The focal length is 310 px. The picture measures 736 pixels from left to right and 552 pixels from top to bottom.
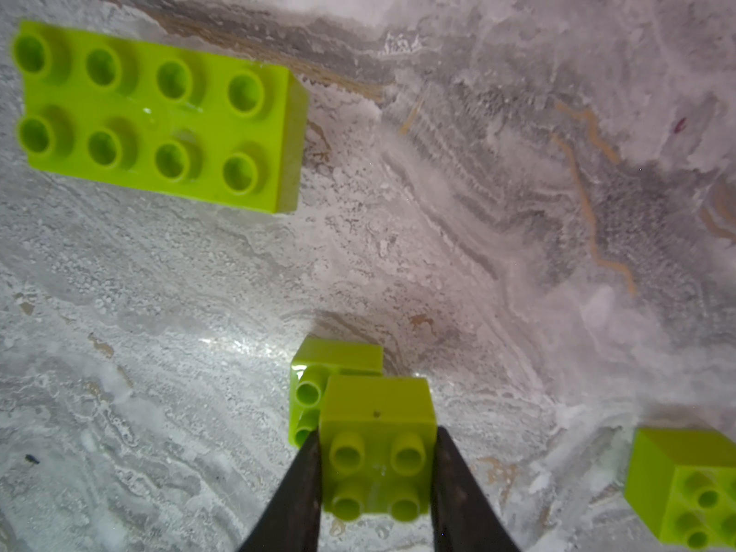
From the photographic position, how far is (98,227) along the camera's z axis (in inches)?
4.80

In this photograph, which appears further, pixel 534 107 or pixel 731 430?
pixel 731 430

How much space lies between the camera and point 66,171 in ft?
0.26

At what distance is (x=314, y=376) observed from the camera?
0.11 metres

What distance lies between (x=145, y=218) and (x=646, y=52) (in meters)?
0.18

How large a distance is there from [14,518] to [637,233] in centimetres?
30.0

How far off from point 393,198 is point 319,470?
8.3cm

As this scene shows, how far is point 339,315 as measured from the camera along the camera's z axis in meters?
0.12

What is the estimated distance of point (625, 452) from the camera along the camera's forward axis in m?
0.13

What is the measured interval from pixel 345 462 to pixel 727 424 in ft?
0.52

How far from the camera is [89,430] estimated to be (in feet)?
0.47

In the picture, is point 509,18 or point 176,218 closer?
point 509,18

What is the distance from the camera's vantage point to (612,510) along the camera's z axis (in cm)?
13.5

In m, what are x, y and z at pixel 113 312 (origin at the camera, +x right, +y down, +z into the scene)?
(-0.105, 0.014, 0.129)

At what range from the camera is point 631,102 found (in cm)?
10.1

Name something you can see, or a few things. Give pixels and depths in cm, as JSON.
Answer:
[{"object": "held brick", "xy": [377, 430], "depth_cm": 8.3}]

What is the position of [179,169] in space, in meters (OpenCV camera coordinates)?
(-0.046, -0.024, 0.076)

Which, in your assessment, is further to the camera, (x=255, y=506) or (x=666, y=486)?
(x=255, y=506)
